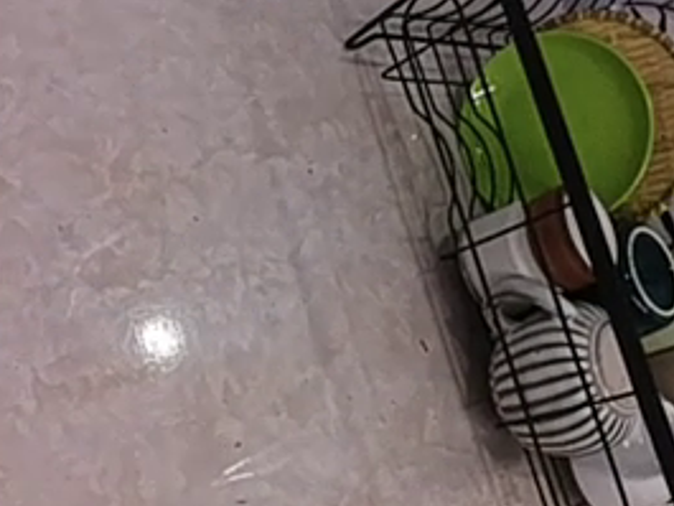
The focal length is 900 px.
What is the distance between the camera and point (387, 133)?
A. 1386 mm B. 138 mm C. 642 mm D. 297 mm
Answer: C
Say whether point (405, 385) sits closer to the lens than point (92, 321) does.
A. No B. Yes
Answer: A
What's the depth to point (558, 115)?
A. 502 mm B. 1044 mm
Answer: A
Range to point (354, 105)?
A. 626 mm B. 1777 mm C. 1055 mm D. 2992 mm
Answer: A
